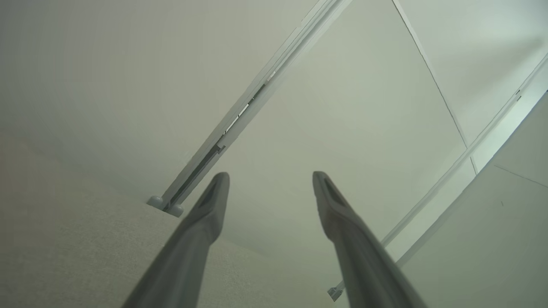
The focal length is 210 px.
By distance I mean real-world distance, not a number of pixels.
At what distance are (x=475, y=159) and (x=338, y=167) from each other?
916 millimetres

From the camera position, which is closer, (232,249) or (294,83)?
(232,249)

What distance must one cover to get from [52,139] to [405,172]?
1.325 metres

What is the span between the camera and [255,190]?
0.796m

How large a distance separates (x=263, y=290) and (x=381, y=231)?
3.025ft

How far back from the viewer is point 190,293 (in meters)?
0.064

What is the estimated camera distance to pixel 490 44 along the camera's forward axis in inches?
35.07

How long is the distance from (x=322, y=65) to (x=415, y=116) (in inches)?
20.38

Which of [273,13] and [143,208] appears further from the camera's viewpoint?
[273,13]

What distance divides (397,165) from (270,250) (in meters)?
0.706

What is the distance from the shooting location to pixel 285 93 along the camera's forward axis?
2.279 feet

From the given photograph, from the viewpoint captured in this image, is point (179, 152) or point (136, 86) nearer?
point (136, 86)

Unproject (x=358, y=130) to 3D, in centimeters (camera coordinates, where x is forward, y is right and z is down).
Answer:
(84.1, 33.6, -13.2)

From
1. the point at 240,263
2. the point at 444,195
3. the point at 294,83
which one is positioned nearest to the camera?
the point at 240,263

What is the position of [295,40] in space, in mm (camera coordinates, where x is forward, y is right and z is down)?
(638, 65, -376)

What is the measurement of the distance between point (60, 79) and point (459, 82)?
1.431 meters

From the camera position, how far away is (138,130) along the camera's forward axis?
0.588 meters

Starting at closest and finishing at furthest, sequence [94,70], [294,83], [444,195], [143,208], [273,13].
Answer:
[143,208]
[94,70]
[273,13]
[294,83]
[444,195]

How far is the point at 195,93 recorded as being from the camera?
1.976 ft

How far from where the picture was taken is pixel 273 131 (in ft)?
2.404

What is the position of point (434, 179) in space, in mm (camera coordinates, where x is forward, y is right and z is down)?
(1111, 862, 87)

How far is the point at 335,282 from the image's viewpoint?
46.42 inches

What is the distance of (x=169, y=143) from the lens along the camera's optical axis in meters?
0.630
